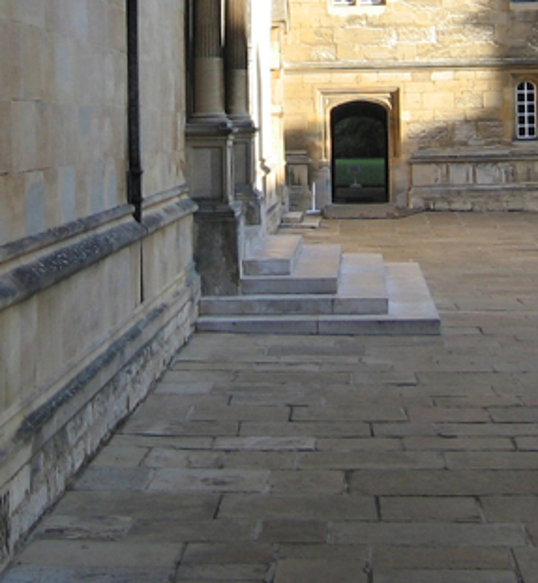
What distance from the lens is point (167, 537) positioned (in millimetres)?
5947

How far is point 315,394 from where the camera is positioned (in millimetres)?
9201

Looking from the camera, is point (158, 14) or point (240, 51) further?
point (240, 51)

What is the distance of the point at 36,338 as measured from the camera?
625cm

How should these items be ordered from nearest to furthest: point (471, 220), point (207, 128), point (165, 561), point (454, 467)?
point (165, 561) → point (454, 467) → point (207, 128) → point (471, 220)

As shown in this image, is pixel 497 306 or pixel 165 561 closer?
pixel 165 561

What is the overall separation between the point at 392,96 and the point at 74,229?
2188 centimetres

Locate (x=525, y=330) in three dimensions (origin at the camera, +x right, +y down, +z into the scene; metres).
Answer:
(2.32, 0.35, 12.14)

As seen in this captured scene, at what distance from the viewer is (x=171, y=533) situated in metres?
6.01

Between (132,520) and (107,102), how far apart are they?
3013 millimetres

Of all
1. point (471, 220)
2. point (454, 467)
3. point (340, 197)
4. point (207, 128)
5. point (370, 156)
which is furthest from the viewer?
point (370, 156)

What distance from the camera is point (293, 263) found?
563 inches

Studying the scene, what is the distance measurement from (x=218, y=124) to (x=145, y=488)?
253 inches

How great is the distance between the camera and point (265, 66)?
20620 millimetres

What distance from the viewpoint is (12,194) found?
593 cm

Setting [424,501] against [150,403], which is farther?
[150,403]

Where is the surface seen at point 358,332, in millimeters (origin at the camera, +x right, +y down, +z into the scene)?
(796, 358, 11861)

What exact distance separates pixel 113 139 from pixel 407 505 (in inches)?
127

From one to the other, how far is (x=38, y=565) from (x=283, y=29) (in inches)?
787

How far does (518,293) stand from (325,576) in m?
9.89

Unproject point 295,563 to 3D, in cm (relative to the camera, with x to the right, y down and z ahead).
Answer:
(11, 111, 560)

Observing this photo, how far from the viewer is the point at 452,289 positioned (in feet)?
50.3

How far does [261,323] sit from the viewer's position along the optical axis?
39.2 ft
